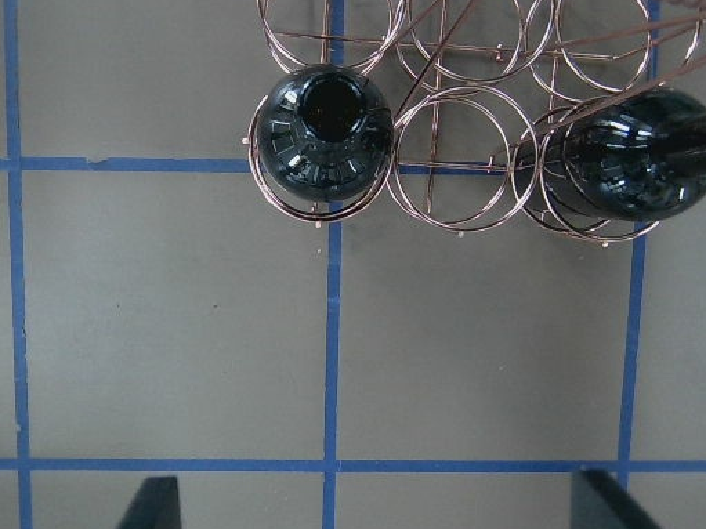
Reaching the bottle at (641, 160) means the fingers travel 6 inches to the right, 3 inches up and 6 inches forward.
